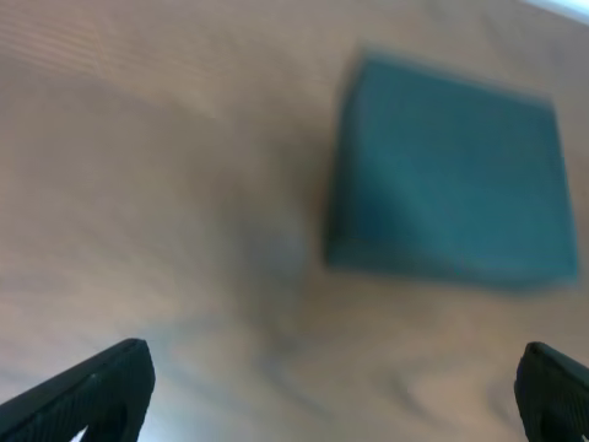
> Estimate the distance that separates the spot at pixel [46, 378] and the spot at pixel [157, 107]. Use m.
0.236 m
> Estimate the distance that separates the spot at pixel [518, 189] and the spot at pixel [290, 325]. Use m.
0.223 m
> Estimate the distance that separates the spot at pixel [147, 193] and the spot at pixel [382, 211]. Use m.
0.198 m
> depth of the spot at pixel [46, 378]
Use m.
0.292 m
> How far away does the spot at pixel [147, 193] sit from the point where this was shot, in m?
0.350 m
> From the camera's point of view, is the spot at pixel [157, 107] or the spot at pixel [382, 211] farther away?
the spot at pixel [157, 107]
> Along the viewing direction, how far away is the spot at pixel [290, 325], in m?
0.333 m
